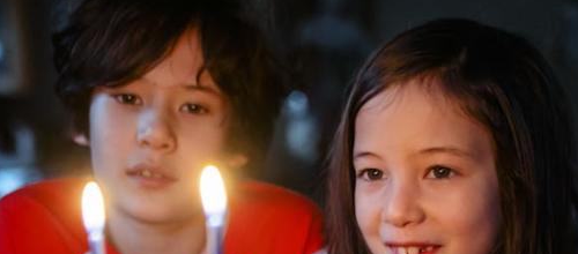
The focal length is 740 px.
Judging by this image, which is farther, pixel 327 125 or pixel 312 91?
pixel 312 91

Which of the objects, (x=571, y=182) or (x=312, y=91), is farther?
(x=312, y=91)

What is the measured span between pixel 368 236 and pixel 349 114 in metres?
0.12

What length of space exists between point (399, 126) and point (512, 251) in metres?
0.16

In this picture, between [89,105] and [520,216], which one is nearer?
[520,216]

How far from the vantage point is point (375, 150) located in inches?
25.4

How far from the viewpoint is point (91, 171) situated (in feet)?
2.65

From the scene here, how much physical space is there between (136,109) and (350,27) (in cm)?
257

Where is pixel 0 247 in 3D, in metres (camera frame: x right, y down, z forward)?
(-0.30, 0.13, 0.78)

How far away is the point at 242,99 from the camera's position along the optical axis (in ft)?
2.50

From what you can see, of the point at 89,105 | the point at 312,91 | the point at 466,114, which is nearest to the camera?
the point at 466,114

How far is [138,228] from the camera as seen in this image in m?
0.78

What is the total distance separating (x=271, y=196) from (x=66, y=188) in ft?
0.74

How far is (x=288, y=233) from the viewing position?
0.78m

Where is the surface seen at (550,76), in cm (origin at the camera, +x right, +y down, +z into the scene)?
(24, -5, 67)

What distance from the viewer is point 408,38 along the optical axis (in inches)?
26.8

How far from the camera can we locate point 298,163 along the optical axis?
2579 millimetres

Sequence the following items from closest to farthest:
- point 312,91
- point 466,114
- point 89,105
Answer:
point 466,114, point 89,105, point 312,91

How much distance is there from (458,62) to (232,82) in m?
0.23

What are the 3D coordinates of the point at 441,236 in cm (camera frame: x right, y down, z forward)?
(13, 10, 63)

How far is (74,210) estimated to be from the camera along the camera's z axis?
2.63ft

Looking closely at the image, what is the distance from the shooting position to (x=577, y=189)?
2.26 feet

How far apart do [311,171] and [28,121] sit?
280 centimetres
